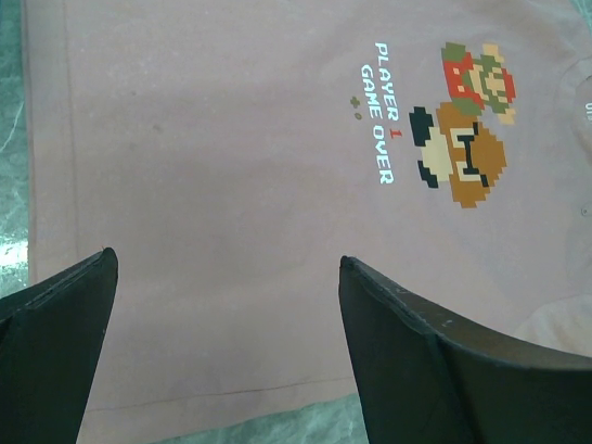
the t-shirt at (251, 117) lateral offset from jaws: Right: 0.9 cm
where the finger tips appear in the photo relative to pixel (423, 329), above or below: Above
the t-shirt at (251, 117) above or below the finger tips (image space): Above
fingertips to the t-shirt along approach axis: 20.5 cm
